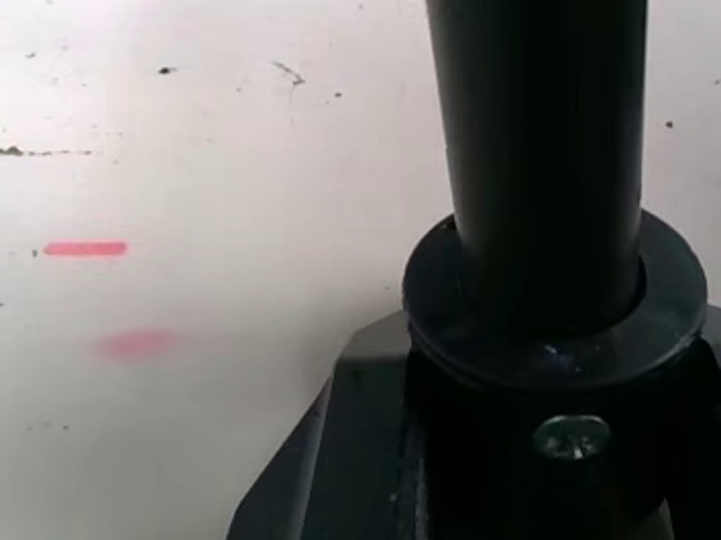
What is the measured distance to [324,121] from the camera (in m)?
0.131

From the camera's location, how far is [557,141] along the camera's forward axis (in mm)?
59

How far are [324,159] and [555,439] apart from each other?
6.8cm

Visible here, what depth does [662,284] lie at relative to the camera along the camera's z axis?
0.231 feet

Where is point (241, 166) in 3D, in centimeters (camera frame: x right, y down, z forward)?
(-1.7, -1.6, 12.4)

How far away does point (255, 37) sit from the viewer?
14.5 cm

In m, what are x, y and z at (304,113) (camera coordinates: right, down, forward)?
(-0.009, -0.025, 0.132)

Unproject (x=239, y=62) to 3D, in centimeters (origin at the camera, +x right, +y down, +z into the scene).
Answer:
(-2.0, -3.6, 14.1)

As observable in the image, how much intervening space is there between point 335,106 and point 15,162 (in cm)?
4.8

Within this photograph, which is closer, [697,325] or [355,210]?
[697,325]

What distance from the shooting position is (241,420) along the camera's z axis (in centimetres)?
9.6

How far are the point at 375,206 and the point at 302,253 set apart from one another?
0.013 metres

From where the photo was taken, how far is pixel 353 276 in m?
0.109

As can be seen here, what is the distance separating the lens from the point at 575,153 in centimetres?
6.0

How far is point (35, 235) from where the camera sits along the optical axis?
0.117 metres

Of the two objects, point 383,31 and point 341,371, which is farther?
point 383,31

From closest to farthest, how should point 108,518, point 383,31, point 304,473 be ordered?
point 304,473, point 108,518, point 383,31

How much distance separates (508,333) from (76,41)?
0.350 ft

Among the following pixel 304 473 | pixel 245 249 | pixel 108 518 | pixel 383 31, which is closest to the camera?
pixel 304 473

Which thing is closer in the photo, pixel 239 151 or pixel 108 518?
pixel 108 518

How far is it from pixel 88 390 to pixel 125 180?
35mm

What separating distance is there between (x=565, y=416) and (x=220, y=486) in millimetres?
41

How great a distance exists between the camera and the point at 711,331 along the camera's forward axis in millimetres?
73
